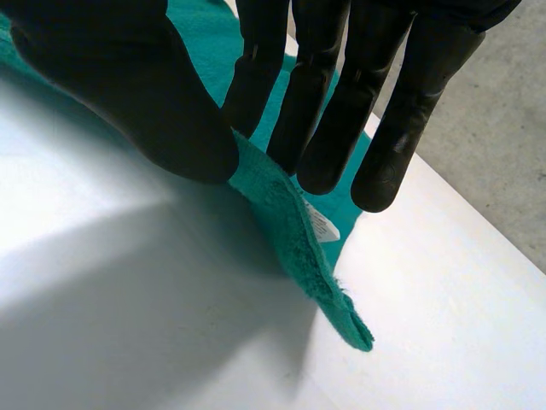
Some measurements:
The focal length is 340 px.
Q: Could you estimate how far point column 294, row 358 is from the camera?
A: 16.4 cm
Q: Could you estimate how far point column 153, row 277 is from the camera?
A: 15.1 cm
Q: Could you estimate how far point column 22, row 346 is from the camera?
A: 11.2 cm
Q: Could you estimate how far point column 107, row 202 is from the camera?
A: 16.3 cm
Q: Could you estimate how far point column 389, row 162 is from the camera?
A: 11.3 cm
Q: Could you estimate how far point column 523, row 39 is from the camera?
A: 49.9 cm
